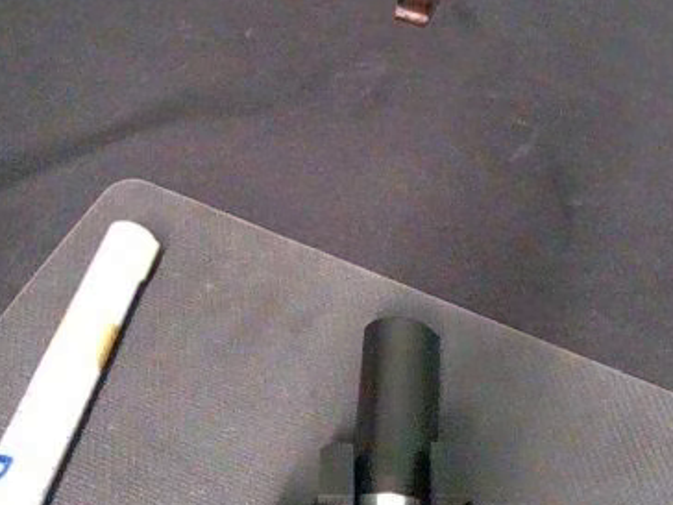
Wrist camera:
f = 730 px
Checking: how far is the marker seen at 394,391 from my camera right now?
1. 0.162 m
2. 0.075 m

1

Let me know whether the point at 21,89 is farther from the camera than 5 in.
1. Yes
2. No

1

